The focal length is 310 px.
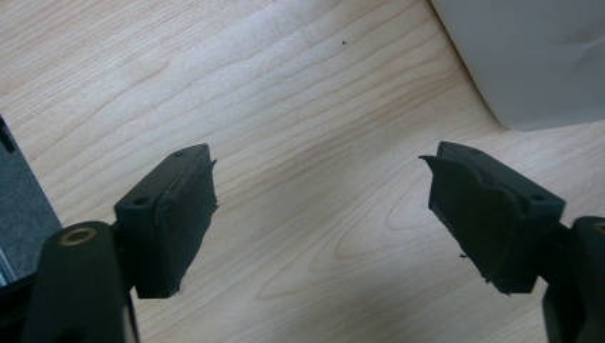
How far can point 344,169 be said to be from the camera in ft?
0.528

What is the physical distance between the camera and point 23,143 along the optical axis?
0.160 metres

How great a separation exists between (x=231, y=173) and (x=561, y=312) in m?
0.135

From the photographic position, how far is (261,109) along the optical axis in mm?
161

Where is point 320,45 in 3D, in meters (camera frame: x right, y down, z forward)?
(0.009, -0.067, 0.162)

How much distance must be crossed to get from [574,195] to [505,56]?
0.295 feet

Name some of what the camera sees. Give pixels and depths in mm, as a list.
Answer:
- box (527, 57): 120 mm

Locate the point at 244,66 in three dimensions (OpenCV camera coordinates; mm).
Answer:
(-30, -55, 162)

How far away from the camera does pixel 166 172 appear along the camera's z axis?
0.086m

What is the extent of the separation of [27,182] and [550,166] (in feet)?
3.298

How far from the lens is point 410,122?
16.2 centimetres

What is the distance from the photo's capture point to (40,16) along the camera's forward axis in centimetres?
16.1

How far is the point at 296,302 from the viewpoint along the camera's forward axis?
15.9 cm

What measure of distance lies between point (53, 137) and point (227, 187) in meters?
0.095

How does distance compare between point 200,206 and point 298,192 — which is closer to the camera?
point 200,206

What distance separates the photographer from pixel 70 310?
0.168 feet
